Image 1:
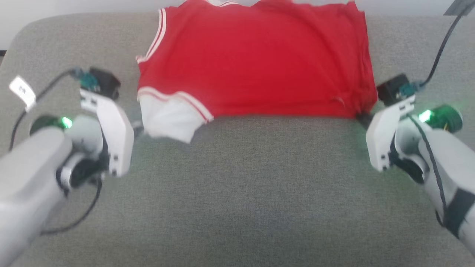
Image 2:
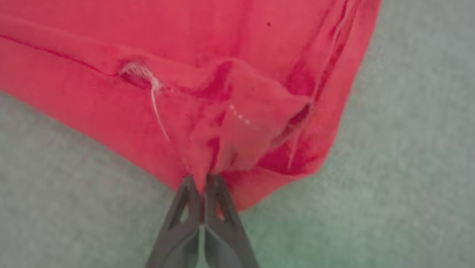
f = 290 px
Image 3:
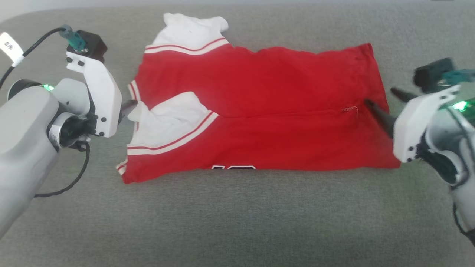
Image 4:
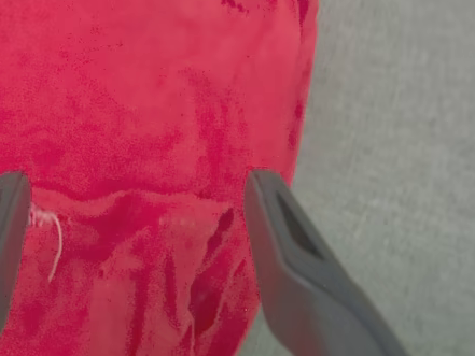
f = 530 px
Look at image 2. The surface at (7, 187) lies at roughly 4 inches from the camera.
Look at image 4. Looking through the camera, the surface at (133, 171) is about 7 inches away.
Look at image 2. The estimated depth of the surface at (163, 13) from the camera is 5 inches.
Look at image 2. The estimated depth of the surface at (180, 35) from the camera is 5 inches.
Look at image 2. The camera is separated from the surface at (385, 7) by 7 inches.
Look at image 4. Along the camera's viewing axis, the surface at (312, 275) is 3 inches out.
